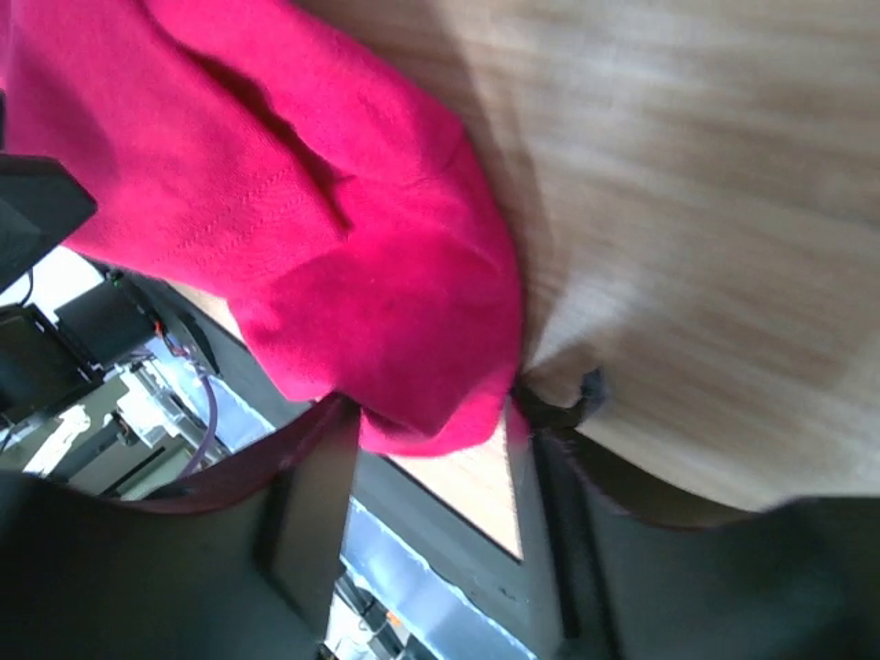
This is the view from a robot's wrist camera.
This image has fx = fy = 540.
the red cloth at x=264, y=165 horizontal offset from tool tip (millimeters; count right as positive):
-36
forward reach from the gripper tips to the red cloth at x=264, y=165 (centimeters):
2
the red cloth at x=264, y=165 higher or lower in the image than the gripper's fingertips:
higher
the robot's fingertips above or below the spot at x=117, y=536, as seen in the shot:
above
